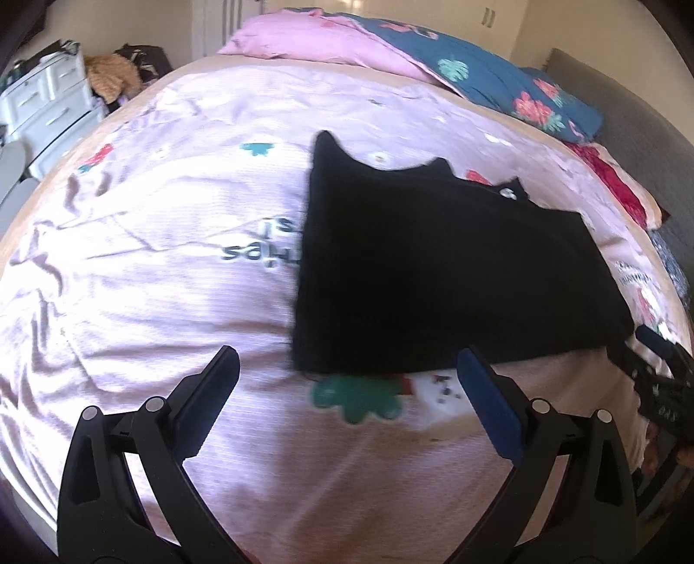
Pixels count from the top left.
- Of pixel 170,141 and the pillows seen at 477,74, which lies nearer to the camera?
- Pixel 170,141.
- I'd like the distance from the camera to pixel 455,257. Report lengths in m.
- 0.225 meters.
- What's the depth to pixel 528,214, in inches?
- 11.5 inches.
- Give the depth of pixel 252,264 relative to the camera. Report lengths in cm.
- 19.7 centimeters.
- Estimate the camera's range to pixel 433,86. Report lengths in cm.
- 78.1 centimeters.
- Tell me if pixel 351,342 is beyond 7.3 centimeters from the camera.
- Yes.
